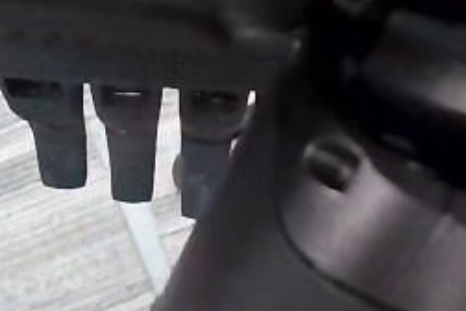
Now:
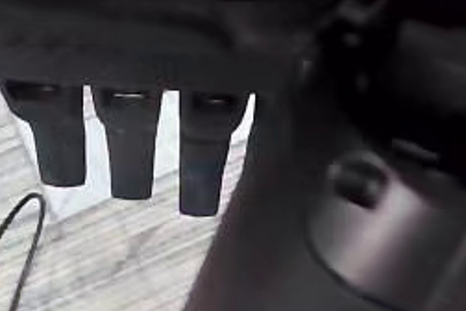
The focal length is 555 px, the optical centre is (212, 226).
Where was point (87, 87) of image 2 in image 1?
on the gripper
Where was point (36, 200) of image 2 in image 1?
moved
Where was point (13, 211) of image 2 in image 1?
moved
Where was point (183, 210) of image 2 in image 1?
on the gripper
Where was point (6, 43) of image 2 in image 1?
on the gripper
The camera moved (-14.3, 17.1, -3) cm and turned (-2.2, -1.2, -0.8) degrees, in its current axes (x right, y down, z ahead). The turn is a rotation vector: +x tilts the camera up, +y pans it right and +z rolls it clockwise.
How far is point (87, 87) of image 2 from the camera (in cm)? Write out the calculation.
In image 1: it moves with the camera, so can't triangulate
Estimated depth: about 6.5 cm
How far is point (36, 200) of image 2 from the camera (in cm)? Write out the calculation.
In image 1: it moved, so can't triangulate
Estimated depth: about 6.3 cm
